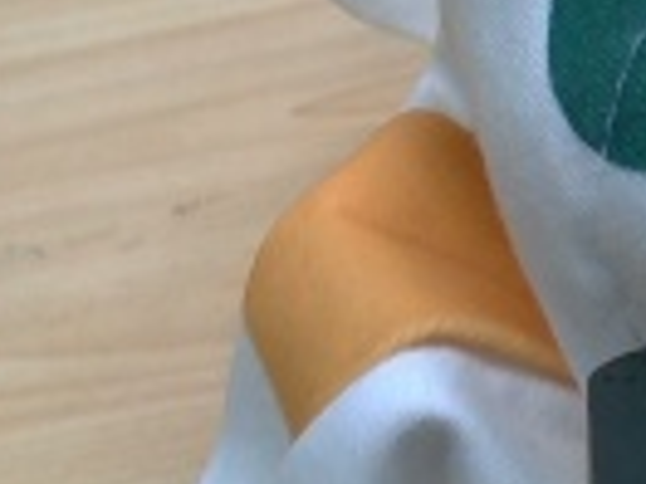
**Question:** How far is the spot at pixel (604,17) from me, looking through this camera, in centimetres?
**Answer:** Somewhere near 11.0 centimeters.

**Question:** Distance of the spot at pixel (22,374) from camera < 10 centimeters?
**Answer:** nope

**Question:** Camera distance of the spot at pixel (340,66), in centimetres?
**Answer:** Somewhere near 29.3 centimeters.

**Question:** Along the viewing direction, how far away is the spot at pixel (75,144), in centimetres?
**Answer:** I'd say 28.4 centimeters.

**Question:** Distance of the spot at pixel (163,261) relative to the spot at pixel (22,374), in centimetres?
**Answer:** About 3.8 centimeters apart.

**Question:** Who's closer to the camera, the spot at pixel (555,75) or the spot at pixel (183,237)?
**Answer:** Closer: the spot at pixel (555,75)

